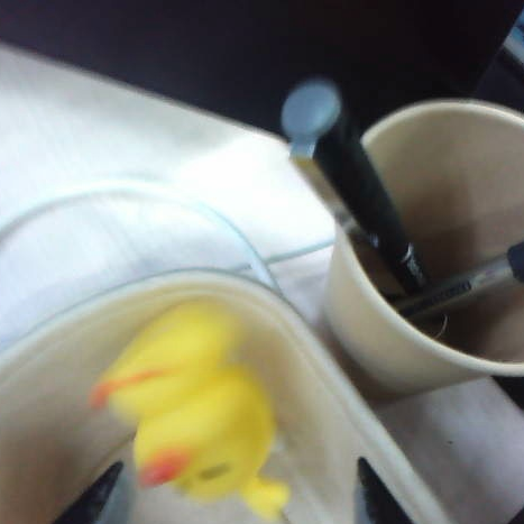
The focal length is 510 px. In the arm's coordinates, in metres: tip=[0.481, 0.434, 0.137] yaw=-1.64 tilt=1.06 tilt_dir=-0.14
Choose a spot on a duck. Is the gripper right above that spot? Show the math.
Duck: at (193, 410)
Going straight down, the gripper lands at: (238, 496)
Offset right in the picture ≈ -0.016 m
Offset up in the picture ≈ 0.022 m
Picture right, in the arm's axes = (cos(yaw), sin(yaw)) = (cos(-1.64), sin(-1.64)) = (-0.069, -0.998)
Picture up, in the arm's axes = (-sin(yaw), cos(yaw)) = (0.998, -0.069)
Move = offset right × picture right + offset up × picture up = -0.016 × (-0.069, -0.998) + 0.022 × (0.998, -0.069) = (0.023, 0.014) m
Target = tip + move = (0.481, 0.434) + (0.023, 0.014) = (0.504, 0.448) m
Length of the move = √(0.023² + 0.014²) = 0.027 m
Lined up (within 0.02 m)? 0.027 ≥ 0.02, so no
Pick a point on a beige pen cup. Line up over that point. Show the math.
Beige pen cup: at (468, 240)
Going straight down, the gripper lands at: (238, 496)
Offset right in the picture ≈ 0.067 m
Offset up in the picture ≈ 0.075 m
Picture right, in the arm's axes = (cos(yaw), sin(yaw)) = (cos(-1.64), sin(-1.64)) = (-0.069, -0.998)
Picture up, in the arm's axes = (-sin(yaw), cos(yaw)) = (0.998, -0.069)
Move = offset right × picture right + offset up × picture up = 0.067 × (-0.069, -0.998) + 0.075 × (0.998, -0.069) = (0.070, -0.072) m
Target = tip + move = (0.481, 0.434) + (0.070, -0.072) = (0.551, 0.362) m
Length of the move = √(0.070² + (-0.072)²) = 0.100 m
Lined up to begin with (within 0.02 m)? 0.100 ≥ 0.02, so no
